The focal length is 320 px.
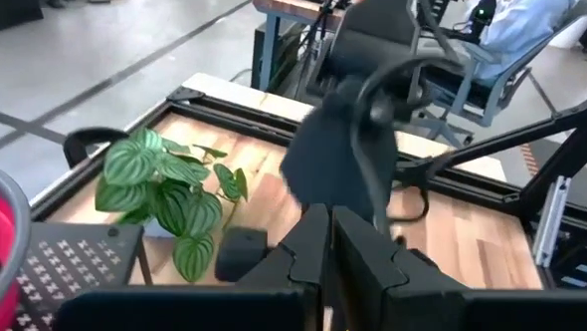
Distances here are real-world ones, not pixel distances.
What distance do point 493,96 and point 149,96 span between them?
6.869 feet

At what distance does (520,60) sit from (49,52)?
3.09 m

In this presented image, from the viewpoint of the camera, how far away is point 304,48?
2537 millimetres

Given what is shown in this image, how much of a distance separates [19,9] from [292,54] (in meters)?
2.42

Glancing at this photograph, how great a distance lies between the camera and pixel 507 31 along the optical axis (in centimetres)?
127.2

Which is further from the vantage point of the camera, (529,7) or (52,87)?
(52,87)

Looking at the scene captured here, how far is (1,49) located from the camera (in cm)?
242.1

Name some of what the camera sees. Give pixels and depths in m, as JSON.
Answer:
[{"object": "plant", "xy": [164, 190], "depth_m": 0.383}]

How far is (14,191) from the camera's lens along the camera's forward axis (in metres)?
0.22

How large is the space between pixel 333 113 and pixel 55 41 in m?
3.29

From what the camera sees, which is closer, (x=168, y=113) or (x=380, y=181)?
(x=380, y=181)

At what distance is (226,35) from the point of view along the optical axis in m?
3.25

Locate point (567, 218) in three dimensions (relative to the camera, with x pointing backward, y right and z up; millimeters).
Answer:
(-587, 516, -100)

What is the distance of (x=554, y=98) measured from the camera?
3194mm

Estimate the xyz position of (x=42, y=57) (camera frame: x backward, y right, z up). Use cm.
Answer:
(-242.1, -186.7, 80.3)

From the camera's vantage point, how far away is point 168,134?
627 mm

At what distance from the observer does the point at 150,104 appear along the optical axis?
2180mm

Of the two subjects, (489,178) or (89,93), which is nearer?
(489,178)
